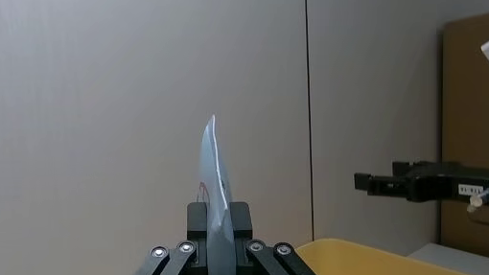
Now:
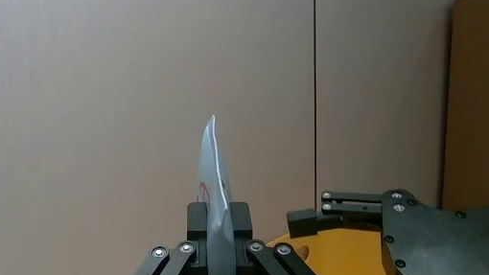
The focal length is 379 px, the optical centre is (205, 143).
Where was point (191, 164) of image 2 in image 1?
[191, 172]
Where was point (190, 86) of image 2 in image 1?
[190, 98]
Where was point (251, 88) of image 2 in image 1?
[249, 100]
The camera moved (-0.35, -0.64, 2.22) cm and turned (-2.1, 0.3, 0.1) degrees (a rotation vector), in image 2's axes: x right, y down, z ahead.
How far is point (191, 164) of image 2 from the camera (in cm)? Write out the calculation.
In image 1: (191, 172)
Lens distortion: small
Without the rotation = (191, 172) rotated by (2.1, -0.3, -0.1) degrees = (189, 158)
Shift in y = 158 - 164 = -6 px, too small to triangulate
Depth: about 47.3 cm
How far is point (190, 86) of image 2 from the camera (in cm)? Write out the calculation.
In image 1: (190, 98)
Lens distortion: small
Without the rotation = (190, 98) rotated by (2.1, -0.3, -0.1) degrees = (188, 84)
Shift in x = 188 - 190 = -2 px, too small to triangulate
Depth: about 45.8 cm
